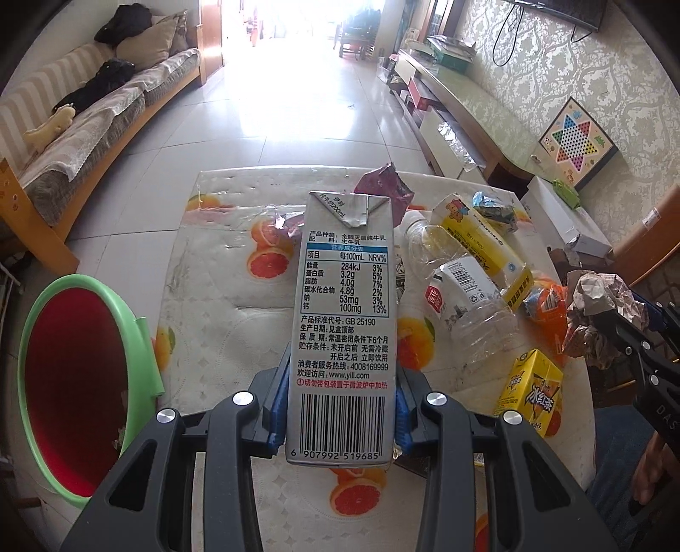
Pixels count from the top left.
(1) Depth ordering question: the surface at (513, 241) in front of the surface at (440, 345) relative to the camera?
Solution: no
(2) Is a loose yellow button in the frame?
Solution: no
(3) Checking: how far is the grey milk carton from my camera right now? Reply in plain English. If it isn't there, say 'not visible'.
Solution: Relative to the camera, the grey milk carton sits at a depth of 0.091 m.
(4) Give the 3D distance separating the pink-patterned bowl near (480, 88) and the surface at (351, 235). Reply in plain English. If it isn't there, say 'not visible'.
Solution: not visible
